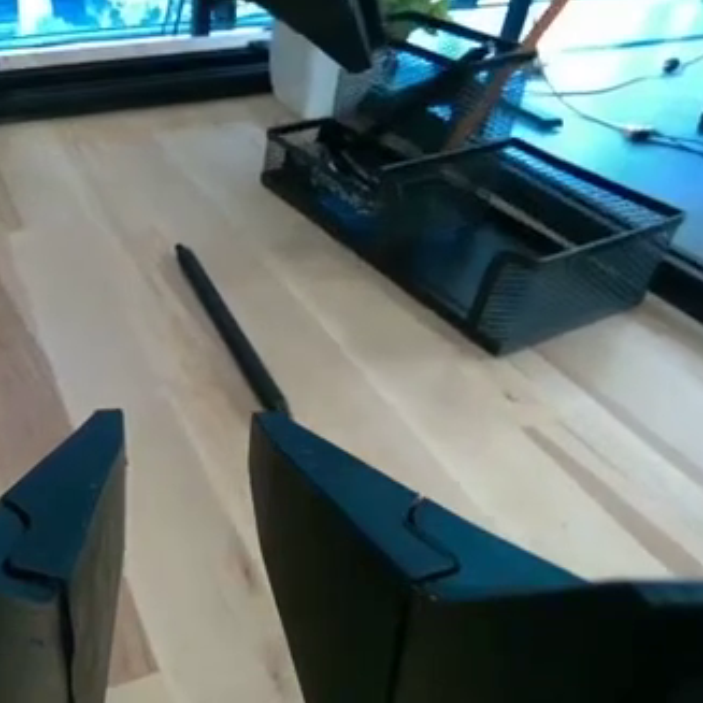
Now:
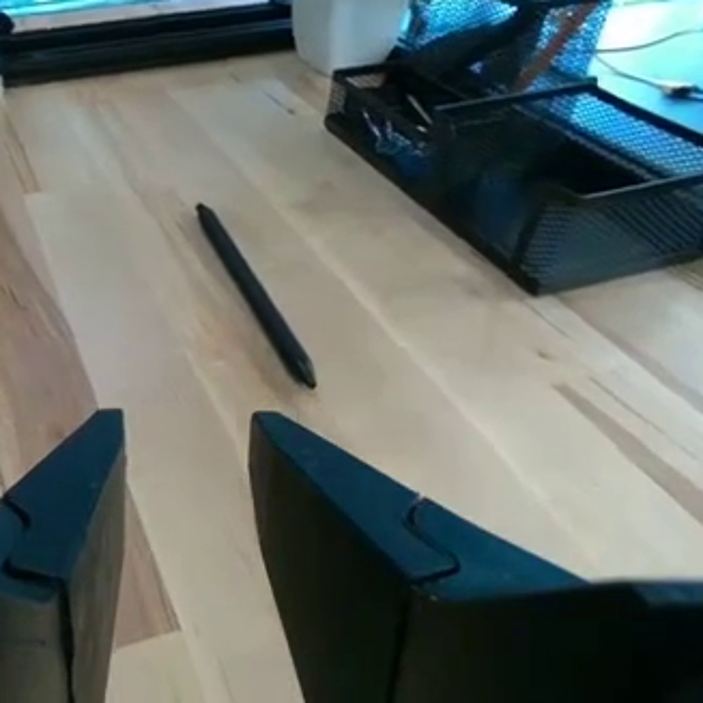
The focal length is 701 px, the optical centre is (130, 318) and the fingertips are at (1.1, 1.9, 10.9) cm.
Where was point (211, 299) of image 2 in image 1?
[191, 340]
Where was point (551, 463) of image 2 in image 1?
[519, 502]
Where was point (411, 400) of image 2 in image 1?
[385, 440]
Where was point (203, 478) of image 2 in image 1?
[185, 513]
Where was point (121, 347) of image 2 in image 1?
[102, 385]
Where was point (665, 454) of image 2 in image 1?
[626, 495]
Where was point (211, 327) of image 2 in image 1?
[190, 368]
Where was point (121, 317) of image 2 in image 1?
[102, 356]
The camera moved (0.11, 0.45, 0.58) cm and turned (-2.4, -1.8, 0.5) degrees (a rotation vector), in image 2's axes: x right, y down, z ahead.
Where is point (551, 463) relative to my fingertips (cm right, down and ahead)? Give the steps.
Same point in image 1: (519, 502)
Lens distortion: small
Without the rotation = (519, 502) rotated by (2.4, 1.8, -0.5) degrees = (546, 470)
Disparity in y = 470 - 463 = 7 px, too small to triangulate
Depth: about 25.3 cm
Right of the camera = (x - centre x) * depth / focal length = (551 - 130) * 25.3 / 701 = 15.2 cm
Down from the camera = (y - centre y) * depth / focal length = (463 - 318) * 25.3 / 701 = 5.2 cm
Offset = (right, down, depth) - fingertips = (15.2, 5.2, 25.3) - (1.1, 1.9, 10.9) = (14.1, 3.3, 14.4) cm
Between the fingers? no
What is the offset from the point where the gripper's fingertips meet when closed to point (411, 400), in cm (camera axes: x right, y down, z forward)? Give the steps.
Same point in image 1: (385, 440)
Lens distortion: small
Without the rotation = (385, 440) rotated by (2.4, 1.8, -0.5) degrees = (409, 409)
Disparity in y = 409 - 400 = 9 px, too small to triangulate
Depth: about 27.8 cm
Right of the camera = (x - centre x) * depth / focal length = (411 - 130) * 27.8 / 701 = 11.1 cm
Down from the camera = (y - centre y) * depth / focal length = (400 - 318) * 27.8 / 701 = 3.3 cm
Offset = (right, down, depth) - fingertips = (11.1, 3.3, 27.8) - (1.1, 1.9, 10.9) = (10.0, 1.4, 16.9) cm
Between the fingers? no
